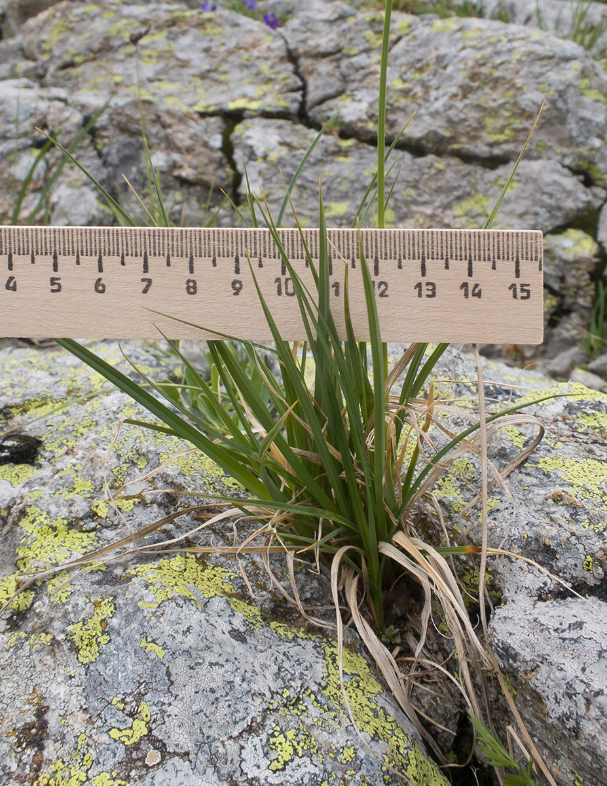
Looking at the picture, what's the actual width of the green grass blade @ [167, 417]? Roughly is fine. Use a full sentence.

Width-wise, the green grass blade @ [167, 417] comes in at 3 millimetres.

